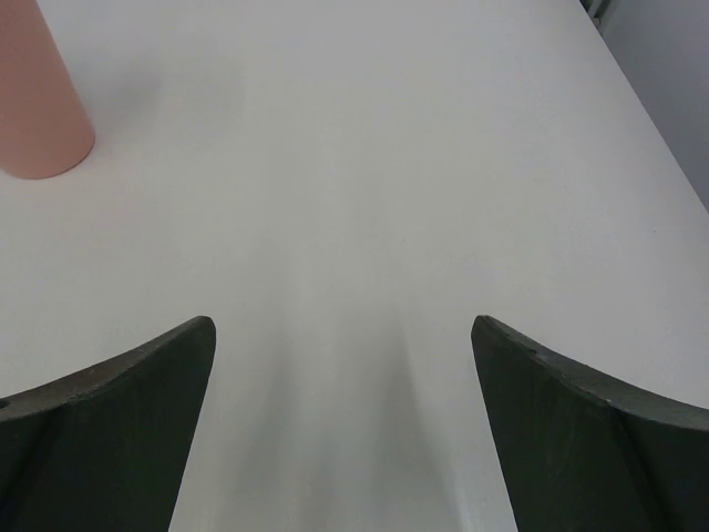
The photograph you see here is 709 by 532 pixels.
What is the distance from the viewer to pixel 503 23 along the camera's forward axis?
400mm

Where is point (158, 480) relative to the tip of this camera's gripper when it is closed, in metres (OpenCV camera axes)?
(-0.045, 0.032, -0.043)

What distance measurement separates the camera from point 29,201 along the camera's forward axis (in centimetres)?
26.6

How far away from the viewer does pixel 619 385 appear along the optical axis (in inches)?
3.58

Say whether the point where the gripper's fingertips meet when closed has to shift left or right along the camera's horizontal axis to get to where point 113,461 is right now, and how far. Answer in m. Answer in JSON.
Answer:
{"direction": "left", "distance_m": 0.045}

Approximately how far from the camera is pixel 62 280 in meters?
0.238

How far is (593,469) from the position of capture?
0.079 metres

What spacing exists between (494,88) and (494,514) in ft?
0.998

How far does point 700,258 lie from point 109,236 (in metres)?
0.365

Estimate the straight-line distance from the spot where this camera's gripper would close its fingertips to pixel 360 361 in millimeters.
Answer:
79

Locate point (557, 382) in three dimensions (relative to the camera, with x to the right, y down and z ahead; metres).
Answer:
(0.043, 0.024, 0.092)

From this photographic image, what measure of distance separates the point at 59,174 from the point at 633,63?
0.482 meters

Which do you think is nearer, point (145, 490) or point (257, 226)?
point (145, 490)

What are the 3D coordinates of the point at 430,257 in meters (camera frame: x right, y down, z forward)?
(0.045, -0.007, 0.258)

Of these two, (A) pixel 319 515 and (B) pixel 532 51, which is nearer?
(A) pixel 319 515

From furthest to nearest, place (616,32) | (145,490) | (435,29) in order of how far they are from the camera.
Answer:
(616,32) → (435,29) → (145,490)

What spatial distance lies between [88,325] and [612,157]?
0.357m

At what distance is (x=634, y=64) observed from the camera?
1.301 ft

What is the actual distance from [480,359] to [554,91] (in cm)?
29.5

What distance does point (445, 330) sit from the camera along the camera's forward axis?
23.4cm

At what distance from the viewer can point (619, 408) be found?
0.077 metres

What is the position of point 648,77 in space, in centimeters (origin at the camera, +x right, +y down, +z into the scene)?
(26.1, -17.1, 38.1)

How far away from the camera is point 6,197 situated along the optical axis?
26.6 cm

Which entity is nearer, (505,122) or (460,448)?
(460,448)

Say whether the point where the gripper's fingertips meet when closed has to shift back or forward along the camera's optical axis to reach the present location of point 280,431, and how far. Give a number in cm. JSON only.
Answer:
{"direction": "forward", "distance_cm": 5.5}

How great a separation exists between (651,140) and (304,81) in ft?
0.888

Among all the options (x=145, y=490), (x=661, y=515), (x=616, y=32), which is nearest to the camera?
(x=661, y=515)
